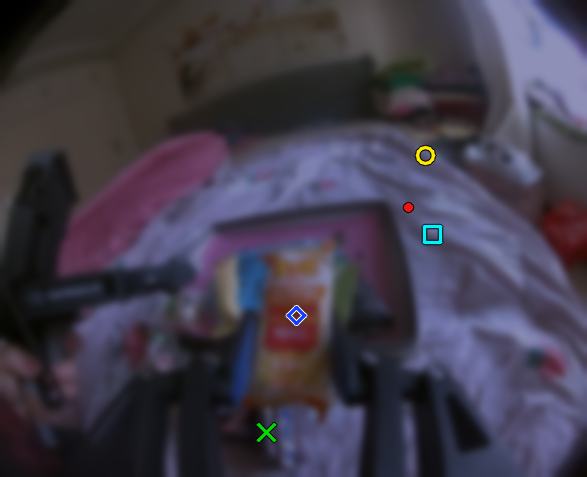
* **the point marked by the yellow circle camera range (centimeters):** 49.4
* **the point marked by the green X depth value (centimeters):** 11.9
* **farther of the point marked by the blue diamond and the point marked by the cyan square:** point marked by the cyan square
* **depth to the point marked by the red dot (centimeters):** 31.9
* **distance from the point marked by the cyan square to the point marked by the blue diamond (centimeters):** 23.4
